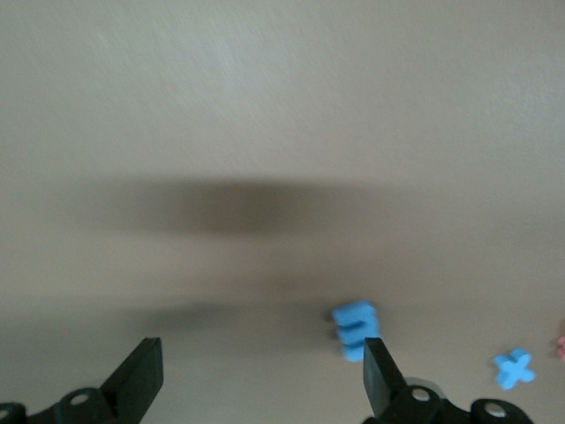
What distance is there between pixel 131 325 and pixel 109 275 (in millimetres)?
33

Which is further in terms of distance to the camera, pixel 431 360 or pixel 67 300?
pixel 431 360

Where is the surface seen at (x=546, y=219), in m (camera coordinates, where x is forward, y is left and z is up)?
(0.218, -0.168, -0.002)

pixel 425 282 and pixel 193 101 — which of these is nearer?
pixel 193 101

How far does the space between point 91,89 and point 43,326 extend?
132 mm

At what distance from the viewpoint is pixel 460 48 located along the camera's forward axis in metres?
0.19

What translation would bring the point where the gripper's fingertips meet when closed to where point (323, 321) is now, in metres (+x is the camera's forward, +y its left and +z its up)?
(0.049, -0.034, -0.003)

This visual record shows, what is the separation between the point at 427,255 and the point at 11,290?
239 millimetres

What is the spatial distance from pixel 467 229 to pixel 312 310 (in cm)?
10.9

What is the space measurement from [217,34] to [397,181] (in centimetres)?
12.5

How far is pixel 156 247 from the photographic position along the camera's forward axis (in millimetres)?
189

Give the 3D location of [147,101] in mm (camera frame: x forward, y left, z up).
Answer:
(172, 69, 58)

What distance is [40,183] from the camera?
0.17 metres

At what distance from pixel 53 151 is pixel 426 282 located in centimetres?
22.4

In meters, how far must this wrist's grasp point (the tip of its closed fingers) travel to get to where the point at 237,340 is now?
0.05

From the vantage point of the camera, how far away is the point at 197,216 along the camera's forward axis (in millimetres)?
188

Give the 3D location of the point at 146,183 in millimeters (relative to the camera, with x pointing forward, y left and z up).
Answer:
(180, 74, 17)

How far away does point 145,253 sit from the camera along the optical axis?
0.19 metres

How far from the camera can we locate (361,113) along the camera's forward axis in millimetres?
187

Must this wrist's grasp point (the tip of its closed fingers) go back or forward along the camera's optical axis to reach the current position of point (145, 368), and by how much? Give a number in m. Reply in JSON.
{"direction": "back", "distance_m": 0.032}

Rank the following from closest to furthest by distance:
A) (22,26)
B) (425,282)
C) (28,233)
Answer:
(22,26)
(28,233)
(425,282)

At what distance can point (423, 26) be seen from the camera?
180mm

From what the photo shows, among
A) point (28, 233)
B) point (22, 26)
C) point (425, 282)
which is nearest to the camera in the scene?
point (22, 26)

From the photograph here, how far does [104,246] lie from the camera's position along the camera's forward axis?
18.5cm

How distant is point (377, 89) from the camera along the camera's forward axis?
0.607ft

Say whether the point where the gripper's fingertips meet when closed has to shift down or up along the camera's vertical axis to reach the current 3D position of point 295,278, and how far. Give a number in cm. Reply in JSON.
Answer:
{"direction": "up", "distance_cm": 2.5}
